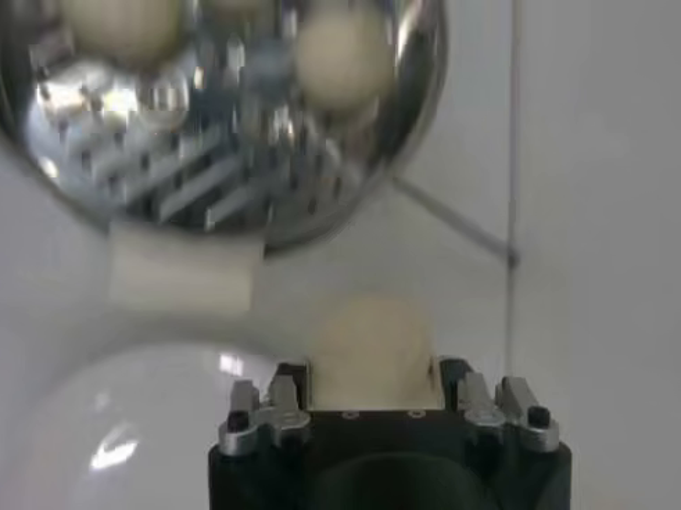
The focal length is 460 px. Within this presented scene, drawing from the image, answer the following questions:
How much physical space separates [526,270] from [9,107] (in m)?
0.51

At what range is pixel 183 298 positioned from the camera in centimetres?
26.5

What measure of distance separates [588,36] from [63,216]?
67.0 cm

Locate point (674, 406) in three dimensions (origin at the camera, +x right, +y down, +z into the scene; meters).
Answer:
(0.420, 0.191, 0.554)

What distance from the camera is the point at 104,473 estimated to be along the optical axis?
0.41m

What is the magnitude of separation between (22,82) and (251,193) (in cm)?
16.5

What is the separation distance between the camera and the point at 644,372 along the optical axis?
552 millimetres

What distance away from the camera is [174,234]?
0.857 ft

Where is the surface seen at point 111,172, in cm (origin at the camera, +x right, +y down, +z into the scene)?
(-15.6, -5.6, 31.4)

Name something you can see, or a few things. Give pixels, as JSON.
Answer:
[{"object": "bun", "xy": [371, 347]}]

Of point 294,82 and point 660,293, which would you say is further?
point 660,293

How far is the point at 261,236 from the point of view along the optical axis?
0.887 feet

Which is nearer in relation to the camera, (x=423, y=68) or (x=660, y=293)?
(x=423, y=68)

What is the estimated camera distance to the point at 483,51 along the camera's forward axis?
0.57m

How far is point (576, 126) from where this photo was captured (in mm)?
580

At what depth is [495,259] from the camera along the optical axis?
52.9 centimetres

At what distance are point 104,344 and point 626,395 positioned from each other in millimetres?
588

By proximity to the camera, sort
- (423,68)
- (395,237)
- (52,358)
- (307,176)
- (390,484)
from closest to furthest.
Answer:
(390,484)
(423,68)
(307,176)
(52,358)
(395,237)
